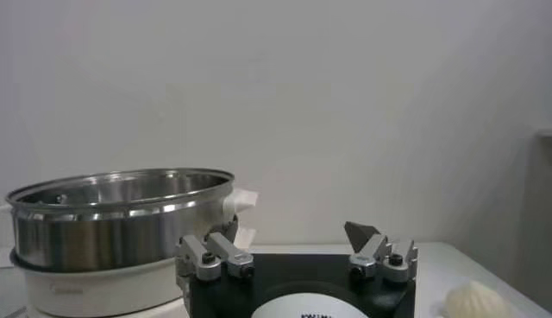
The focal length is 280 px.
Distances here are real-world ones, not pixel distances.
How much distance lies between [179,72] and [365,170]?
535 mm

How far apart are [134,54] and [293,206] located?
54.8 cm

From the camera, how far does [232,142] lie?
0.714 meters

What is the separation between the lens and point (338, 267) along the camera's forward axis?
158 mm

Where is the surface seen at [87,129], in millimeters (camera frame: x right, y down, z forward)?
(-485, -78, 708)

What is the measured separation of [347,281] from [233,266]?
0.196ft

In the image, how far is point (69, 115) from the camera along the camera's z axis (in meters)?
0.704

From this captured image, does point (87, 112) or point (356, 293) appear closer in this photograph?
point (356, 293)

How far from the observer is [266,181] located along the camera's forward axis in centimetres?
73.5

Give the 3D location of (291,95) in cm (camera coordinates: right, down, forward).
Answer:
(3.0, -16.0, 70.1)

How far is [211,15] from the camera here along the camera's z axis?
676mm

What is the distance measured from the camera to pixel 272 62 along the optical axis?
2.267 feet

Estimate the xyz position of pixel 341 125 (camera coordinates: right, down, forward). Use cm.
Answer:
(16.0, -8.8, 72.2)

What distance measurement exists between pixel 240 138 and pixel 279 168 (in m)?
0.123

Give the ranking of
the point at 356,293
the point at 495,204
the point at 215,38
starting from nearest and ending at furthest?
the point at 356,293 < the point at 215,38 < the point at 495,204

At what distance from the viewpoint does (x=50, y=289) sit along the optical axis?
29.5 cm

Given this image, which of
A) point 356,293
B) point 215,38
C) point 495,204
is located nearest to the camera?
point 356,293

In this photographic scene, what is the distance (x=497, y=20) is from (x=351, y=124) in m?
0.436

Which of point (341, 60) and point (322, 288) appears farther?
point (341, 60)

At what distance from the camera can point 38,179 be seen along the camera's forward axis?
724 millimetres

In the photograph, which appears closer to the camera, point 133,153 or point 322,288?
point 322,288

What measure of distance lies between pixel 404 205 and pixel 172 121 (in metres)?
0.648

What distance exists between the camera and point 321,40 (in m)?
0.687
